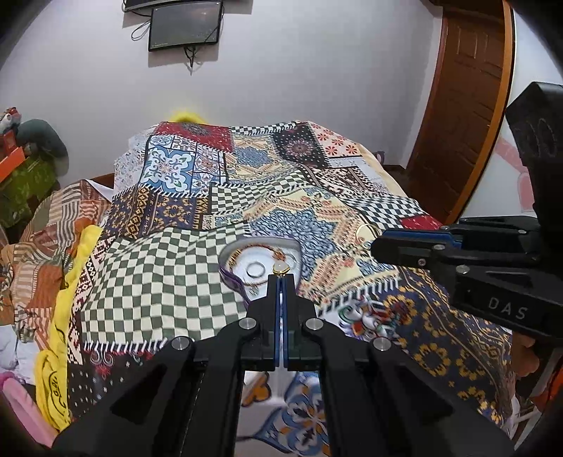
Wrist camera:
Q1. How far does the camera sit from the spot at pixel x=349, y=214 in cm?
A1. 31.9

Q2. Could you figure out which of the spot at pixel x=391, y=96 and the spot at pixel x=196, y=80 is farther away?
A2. spot at pixel x=391, y=96

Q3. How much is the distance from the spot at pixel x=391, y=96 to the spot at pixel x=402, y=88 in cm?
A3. 16.8

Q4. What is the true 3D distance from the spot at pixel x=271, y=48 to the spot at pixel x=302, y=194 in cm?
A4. 118.7

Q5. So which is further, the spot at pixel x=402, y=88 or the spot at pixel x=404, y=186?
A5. spot at pixel x=404, y=186

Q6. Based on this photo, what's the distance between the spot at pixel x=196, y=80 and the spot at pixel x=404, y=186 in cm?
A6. 200.3

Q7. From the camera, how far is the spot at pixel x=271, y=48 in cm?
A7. 98.1

